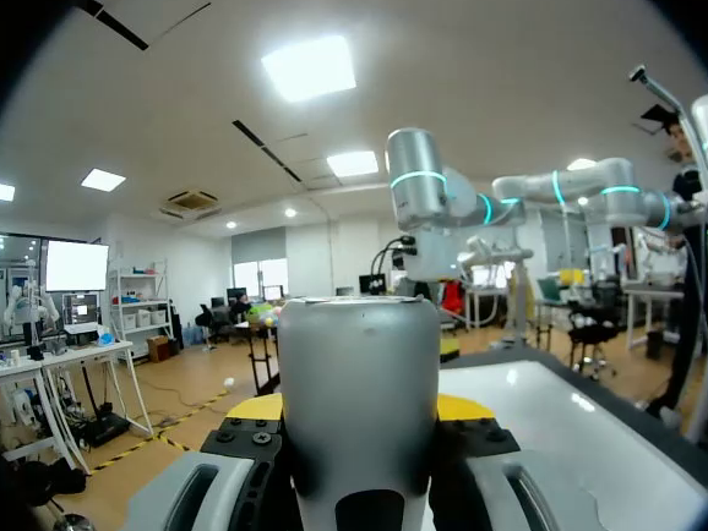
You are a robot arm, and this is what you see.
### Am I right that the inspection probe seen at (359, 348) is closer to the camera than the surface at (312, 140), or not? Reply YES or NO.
YES

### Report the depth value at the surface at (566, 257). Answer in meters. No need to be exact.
3.8

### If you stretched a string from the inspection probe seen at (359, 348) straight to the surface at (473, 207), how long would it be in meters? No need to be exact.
0.5

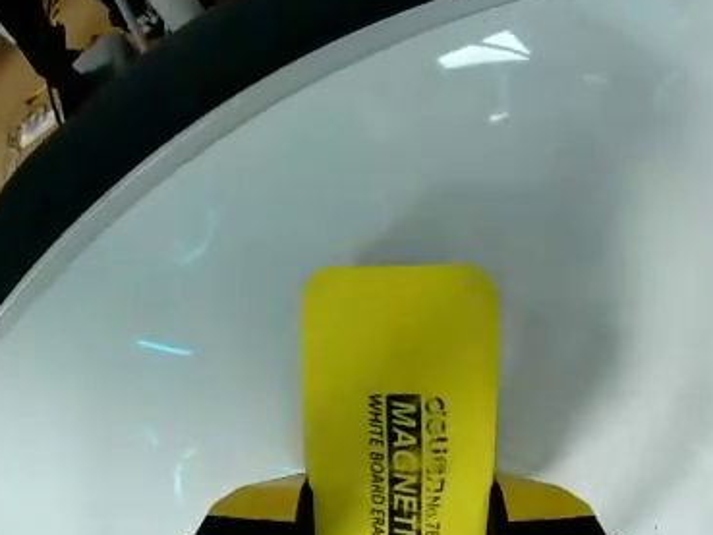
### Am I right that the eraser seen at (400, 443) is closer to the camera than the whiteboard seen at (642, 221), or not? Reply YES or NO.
YES

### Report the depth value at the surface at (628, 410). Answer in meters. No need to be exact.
0.1

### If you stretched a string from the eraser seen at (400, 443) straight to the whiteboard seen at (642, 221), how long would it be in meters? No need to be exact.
0.1

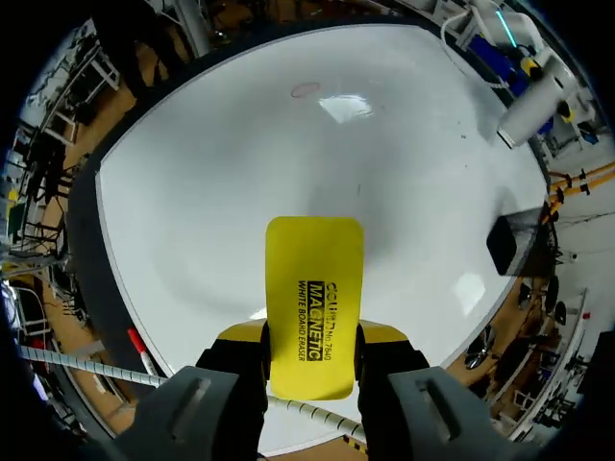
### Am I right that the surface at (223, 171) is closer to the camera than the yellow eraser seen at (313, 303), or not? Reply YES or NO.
NO

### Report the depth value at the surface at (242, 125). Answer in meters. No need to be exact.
0.2

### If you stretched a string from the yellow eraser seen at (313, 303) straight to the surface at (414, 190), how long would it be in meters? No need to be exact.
0.2

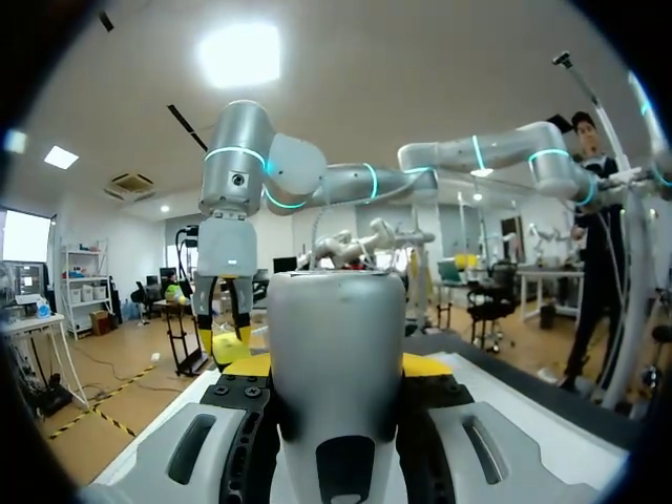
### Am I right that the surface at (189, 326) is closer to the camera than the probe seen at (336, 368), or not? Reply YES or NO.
NO

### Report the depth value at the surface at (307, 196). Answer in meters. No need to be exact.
0.4

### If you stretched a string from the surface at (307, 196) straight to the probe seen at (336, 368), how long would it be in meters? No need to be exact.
0.3

